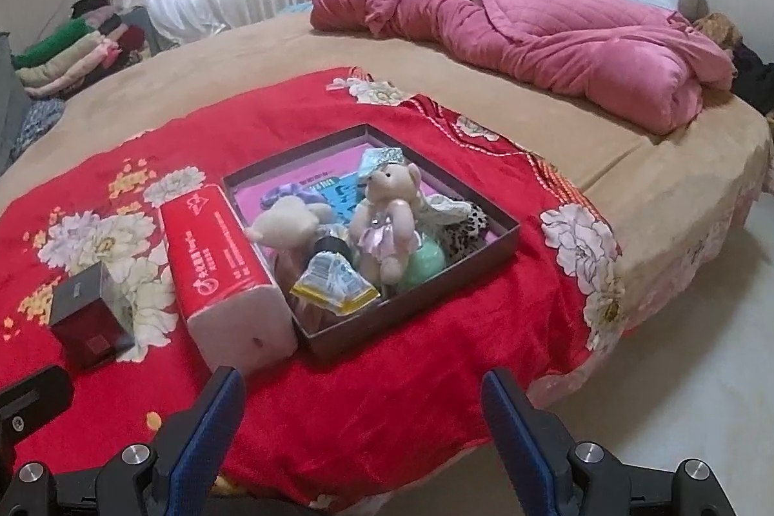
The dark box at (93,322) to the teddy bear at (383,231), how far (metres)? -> 0.300 metres
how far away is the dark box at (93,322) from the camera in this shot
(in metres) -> 0.330 metres
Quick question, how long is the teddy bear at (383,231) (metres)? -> 0.103 metres
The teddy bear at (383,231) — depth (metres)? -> 0.318 metres
